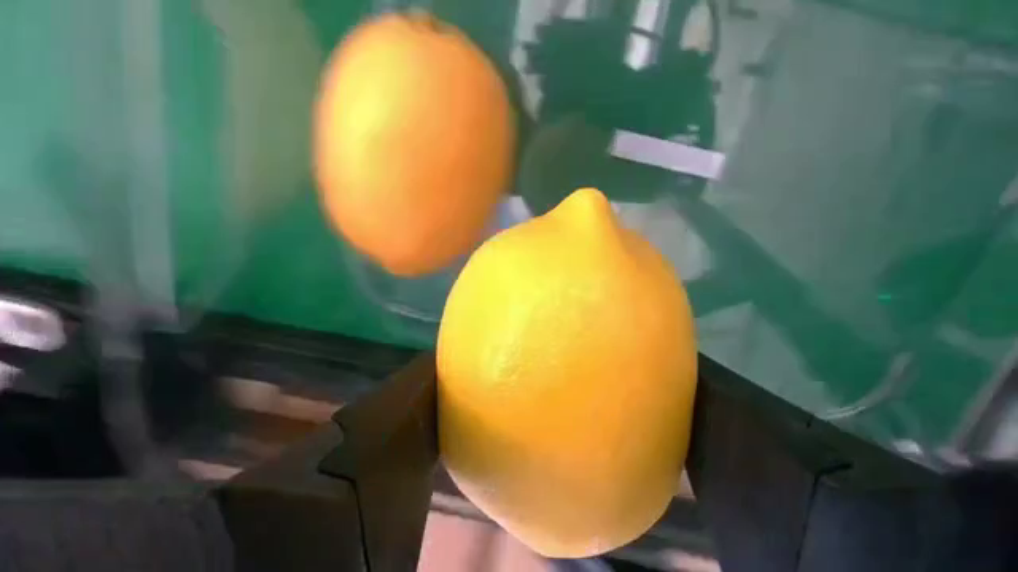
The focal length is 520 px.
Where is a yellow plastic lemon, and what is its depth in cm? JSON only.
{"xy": [567, 343], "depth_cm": 7.9}
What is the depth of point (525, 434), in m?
0.08
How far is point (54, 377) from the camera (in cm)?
18.5
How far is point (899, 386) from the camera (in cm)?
20.1
